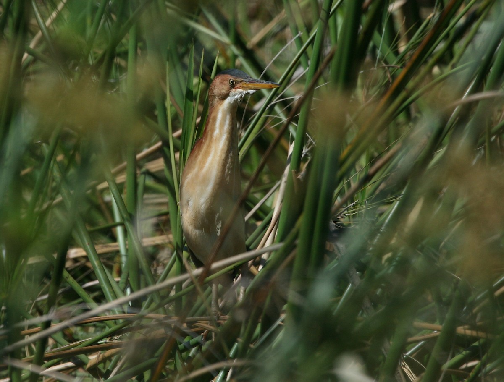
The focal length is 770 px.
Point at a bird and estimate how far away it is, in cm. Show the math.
Position in the image: (216, 176)
Endpoints: (213, 315), (229, 69)
Size in the image = sqrt((229 - 213)**2 + (315 - 69)**2) = 247 px
Physical size ~ 27.0 cm
Distance from the camera = focal length * physical size / size in the image = 770 * 27.0 / 247 = 84.2 cm
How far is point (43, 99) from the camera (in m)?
0.440
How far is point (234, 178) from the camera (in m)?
0.842
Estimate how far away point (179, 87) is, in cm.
83.2
